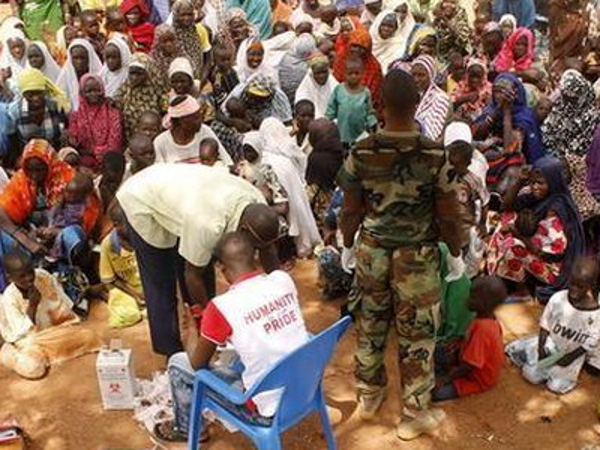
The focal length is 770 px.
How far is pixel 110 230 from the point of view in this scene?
20.5 feet

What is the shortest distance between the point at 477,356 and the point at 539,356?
0.59 metres

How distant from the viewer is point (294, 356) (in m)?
3.66

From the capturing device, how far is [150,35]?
945cm

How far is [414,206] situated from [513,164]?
2.88m

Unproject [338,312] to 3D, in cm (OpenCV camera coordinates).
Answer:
(30, 69, 600)

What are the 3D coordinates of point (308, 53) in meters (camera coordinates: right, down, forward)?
(0.09, -1.84, 8.30)

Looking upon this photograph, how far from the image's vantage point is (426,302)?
4.27 m

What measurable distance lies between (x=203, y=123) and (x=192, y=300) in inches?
94.6

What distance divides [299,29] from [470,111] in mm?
2677

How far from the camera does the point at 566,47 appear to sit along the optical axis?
908 centimetres

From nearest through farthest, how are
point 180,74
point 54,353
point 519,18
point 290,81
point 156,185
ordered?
point 156,185, point 54,353, point 180,74, point 290,81, point 519,18

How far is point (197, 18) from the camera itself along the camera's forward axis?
9427 mm

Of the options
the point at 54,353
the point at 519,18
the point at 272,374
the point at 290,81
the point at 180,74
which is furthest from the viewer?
the point at 519,18

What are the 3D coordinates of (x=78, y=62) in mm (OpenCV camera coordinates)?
(-2246, -1652, 7868)

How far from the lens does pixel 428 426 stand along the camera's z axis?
470 cm

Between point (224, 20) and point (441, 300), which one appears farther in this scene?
point (224, 20)

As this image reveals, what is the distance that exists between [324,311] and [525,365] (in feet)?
5.19

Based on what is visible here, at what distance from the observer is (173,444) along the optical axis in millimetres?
4686

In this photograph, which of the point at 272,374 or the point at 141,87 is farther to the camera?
the point at 141,87

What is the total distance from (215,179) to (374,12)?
6605mm

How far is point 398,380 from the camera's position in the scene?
524 centimetres

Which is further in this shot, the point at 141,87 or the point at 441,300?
the point at 141,87
